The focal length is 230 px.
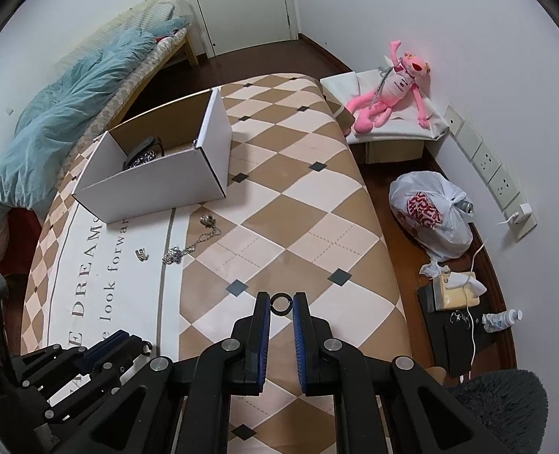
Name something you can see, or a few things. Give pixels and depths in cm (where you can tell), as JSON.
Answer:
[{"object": "plastic bag", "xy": [430, 214], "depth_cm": 48.8}, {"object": "pink plush toy", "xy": [392, 89], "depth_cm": 62.5}, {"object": "dark fuzzy seat", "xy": [502, 410]}, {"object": "blue blanket", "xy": [56, 127]}]

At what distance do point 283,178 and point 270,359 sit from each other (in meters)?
0.172

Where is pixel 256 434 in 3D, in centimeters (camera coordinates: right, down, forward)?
(-1.7, 15.4, 12.2)

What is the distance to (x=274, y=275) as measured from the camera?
0.187 metres

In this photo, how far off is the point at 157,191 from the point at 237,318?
0.148m

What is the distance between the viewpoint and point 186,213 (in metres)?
0.234

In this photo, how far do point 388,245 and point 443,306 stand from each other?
24.7 centimetres

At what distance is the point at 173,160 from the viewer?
182 millimetres

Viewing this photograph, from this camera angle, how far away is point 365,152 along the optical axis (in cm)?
69.0

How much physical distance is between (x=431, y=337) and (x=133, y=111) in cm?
225.4

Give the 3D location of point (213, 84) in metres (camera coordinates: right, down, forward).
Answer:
(-0.475, -1.042, 1.415)

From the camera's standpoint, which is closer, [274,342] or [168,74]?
[274,342]

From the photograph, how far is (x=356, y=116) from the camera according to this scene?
65.6cm

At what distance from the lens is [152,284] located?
0.649 ft

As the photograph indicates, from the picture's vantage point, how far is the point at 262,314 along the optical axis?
0.094m

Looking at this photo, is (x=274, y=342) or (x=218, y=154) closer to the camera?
(x=274, y=342)

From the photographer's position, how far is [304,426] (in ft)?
0.403

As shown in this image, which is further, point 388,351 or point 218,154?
point 218,154
